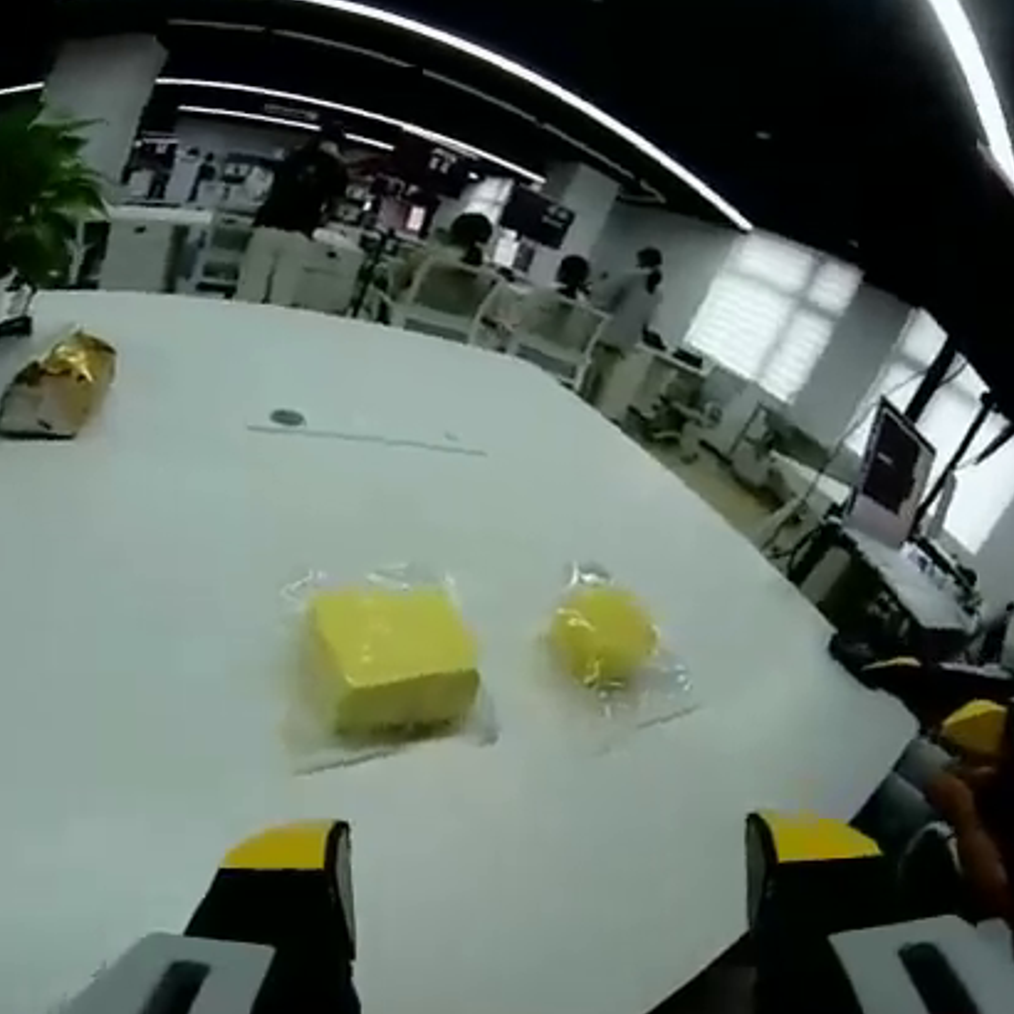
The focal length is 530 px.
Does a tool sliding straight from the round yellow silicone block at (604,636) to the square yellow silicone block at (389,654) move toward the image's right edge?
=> No
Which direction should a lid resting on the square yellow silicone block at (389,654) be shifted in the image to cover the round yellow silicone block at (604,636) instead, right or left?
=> Right
